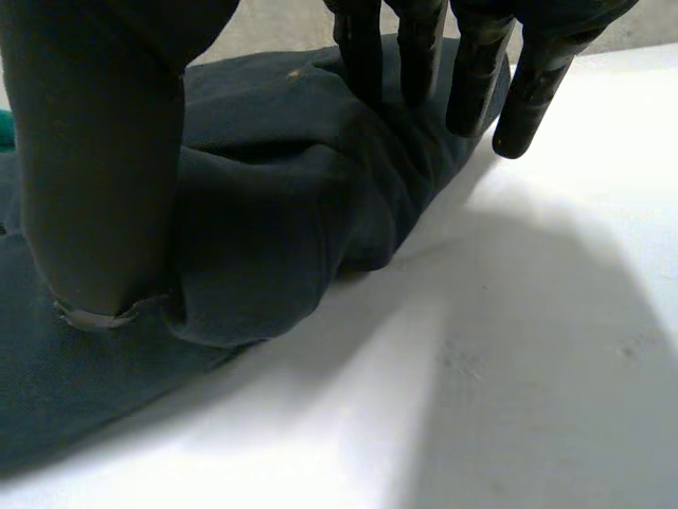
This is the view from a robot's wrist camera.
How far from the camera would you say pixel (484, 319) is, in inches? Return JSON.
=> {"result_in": 5.3}
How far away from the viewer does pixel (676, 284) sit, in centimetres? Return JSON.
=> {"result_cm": 13.4}
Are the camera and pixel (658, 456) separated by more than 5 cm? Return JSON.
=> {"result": true}
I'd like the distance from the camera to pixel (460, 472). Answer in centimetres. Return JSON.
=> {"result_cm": 9.5}
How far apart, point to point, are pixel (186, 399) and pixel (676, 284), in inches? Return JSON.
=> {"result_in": 6.3}
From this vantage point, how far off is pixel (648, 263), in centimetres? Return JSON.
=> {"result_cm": 14.5}
